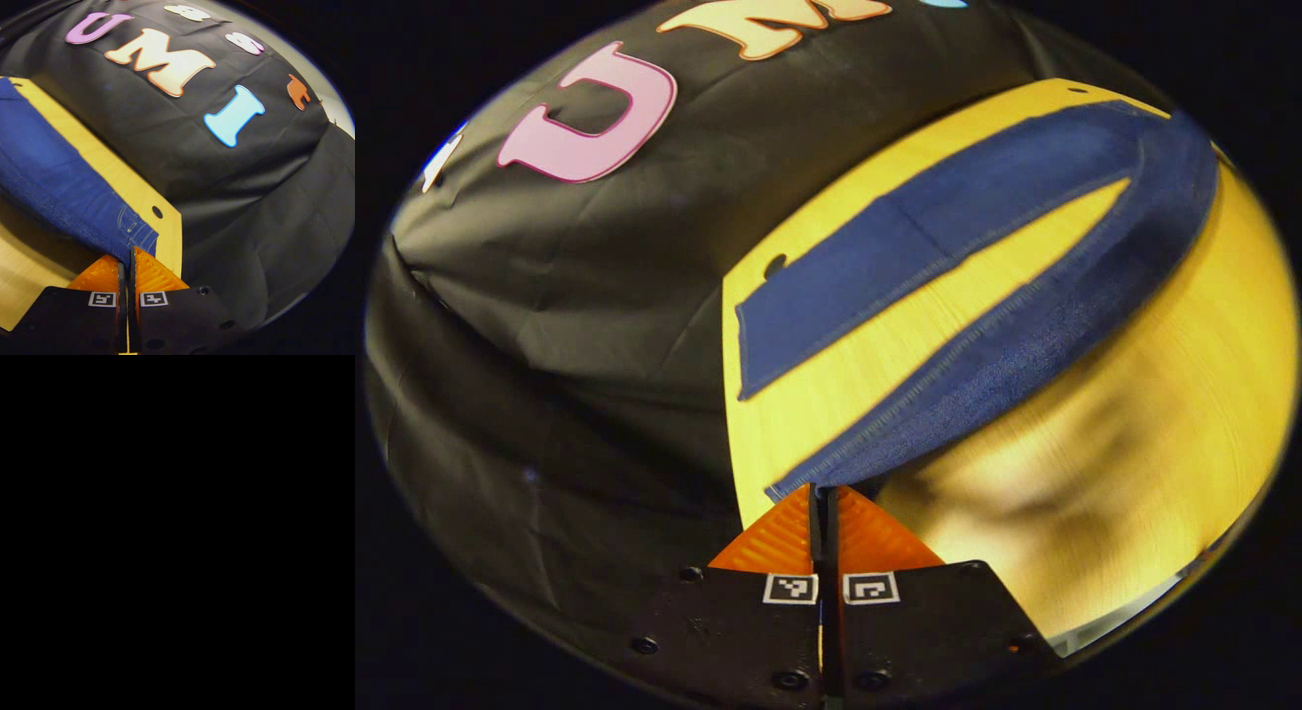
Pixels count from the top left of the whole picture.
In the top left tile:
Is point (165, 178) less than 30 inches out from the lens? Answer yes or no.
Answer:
Yes
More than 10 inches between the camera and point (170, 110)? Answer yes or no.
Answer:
Yes
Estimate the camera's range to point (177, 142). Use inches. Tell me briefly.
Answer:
From the lens, point (177, 142) is about 21.1 inches away.
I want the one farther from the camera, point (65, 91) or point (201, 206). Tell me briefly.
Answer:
Given point (65, 91) and point (201, 206), the farther one from the lens is point (201, 206).
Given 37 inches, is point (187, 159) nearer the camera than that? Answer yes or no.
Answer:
Yes
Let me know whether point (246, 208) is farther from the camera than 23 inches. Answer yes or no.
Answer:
Yes
